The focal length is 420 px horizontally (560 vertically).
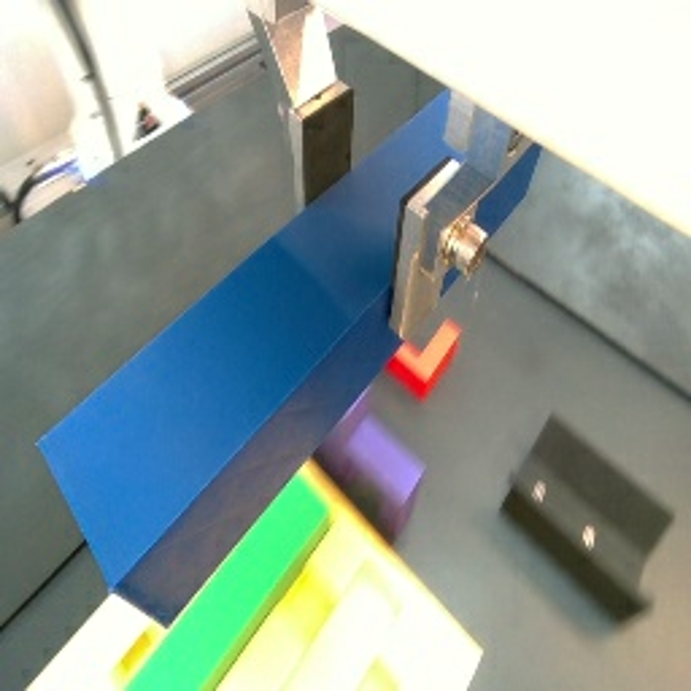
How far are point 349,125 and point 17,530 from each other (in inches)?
15.42

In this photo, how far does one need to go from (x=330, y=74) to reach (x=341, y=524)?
10.80 inches

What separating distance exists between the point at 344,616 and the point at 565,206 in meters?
0.45

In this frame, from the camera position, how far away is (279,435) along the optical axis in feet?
0.42

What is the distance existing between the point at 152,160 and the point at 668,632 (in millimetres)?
575

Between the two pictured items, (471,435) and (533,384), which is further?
(533,384)

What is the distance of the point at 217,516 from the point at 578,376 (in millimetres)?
484

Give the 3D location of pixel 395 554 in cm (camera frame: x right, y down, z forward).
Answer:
(5.4, 14.4, 39.1)

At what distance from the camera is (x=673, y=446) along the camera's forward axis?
445mm

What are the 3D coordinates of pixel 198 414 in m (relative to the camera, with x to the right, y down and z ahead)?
(-0.039, 0.014, 0.117)

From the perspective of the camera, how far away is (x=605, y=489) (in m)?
0.40

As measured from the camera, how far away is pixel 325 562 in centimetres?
33.6

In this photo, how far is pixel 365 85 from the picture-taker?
1.860 ft

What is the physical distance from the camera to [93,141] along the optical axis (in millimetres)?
510

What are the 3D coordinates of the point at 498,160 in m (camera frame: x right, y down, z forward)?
(0.041, -0.036, 0.109)

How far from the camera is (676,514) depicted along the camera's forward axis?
16.17 inches

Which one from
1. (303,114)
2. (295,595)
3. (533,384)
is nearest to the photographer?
(303,114)

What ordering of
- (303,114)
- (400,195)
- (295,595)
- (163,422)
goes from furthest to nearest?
(295,595), (400,195), (303,114), (163,422)

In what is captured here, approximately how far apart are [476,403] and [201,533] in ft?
1.32

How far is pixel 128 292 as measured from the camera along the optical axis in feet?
1.34

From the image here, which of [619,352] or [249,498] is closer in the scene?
[249,498]

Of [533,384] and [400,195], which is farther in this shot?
[533,384]

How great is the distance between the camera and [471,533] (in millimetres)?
401
